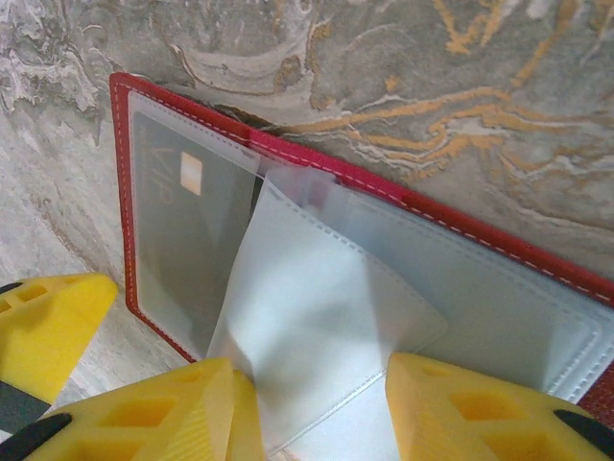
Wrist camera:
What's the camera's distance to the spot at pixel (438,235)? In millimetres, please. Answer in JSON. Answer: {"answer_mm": 79}
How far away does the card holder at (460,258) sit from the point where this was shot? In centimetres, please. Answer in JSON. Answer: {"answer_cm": 7.8}
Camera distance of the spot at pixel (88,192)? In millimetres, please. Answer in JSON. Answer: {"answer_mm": 172}
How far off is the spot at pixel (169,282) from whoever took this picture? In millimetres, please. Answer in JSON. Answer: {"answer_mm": 145}
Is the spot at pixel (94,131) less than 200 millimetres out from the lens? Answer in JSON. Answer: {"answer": true}
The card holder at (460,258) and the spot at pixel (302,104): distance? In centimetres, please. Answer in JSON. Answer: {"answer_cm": 5.2}
